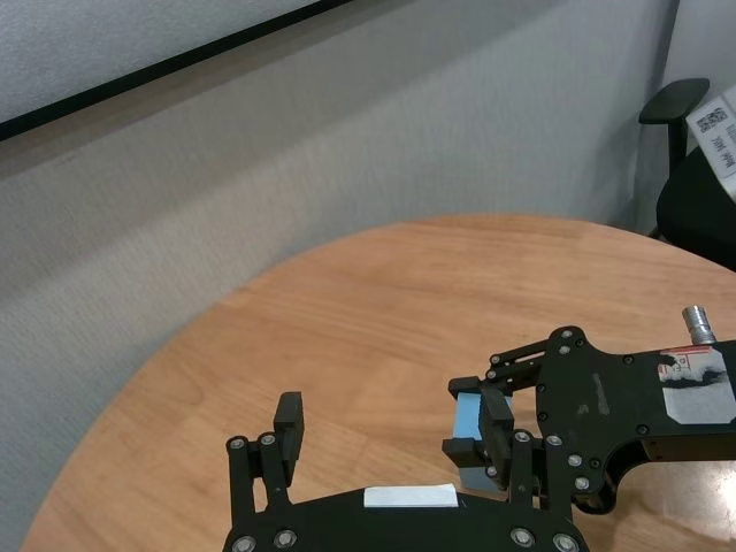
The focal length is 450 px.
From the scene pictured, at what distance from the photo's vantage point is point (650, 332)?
336 millimetres

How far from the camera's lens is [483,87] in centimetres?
72.2

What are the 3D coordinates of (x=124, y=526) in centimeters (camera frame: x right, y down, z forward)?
(-17.4, 17.9, 32.6)

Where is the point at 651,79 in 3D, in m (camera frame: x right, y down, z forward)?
(0.732, -0.509, 1.132)

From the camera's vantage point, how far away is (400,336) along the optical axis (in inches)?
15.93

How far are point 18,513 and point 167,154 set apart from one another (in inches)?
15.60

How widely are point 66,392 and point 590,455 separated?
1.565 ft

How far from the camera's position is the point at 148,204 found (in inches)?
17.69

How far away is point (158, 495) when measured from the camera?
0.341m

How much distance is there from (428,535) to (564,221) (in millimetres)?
438

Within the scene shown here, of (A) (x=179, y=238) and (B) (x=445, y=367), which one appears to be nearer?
(B) (x=445, y=367)

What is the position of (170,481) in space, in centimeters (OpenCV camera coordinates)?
(-14.9, 15.5, 34.7)

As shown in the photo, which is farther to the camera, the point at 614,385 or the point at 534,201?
the point at 534,201

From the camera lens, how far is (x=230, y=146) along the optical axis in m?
0.485

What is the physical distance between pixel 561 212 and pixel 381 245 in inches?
26.66

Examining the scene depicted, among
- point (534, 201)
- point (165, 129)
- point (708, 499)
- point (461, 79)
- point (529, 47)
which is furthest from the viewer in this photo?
point (534, 201)

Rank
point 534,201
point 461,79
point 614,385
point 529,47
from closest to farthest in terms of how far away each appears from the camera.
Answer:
point 614,385 < point 461,79 < point 529,47 < point 534,201

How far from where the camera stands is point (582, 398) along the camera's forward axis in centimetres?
21.4

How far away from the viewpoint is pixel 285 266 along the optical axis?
0.552 meters

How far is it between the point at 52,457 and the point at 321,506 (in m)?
0.488

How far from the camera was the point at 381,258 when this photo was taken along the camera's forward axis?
1.673 ft

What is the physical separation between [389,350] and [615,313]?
0.612 feet

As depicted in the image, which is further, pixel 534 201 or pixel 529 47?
pixel 534 201
